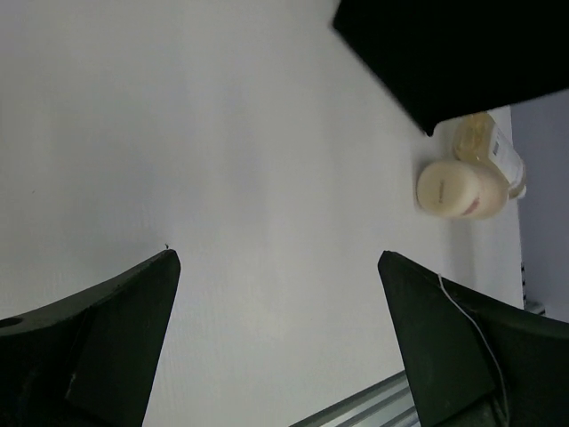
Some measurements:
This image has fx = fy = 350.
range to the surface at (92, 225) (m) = 0.25
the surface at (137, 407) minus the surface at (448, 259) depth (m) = -0.42
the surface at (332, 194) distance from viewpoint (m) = 0.39
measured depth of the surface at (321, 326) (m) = 0.38
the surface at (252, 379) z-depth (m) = 0.33
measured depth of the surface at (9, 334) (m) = 0.06
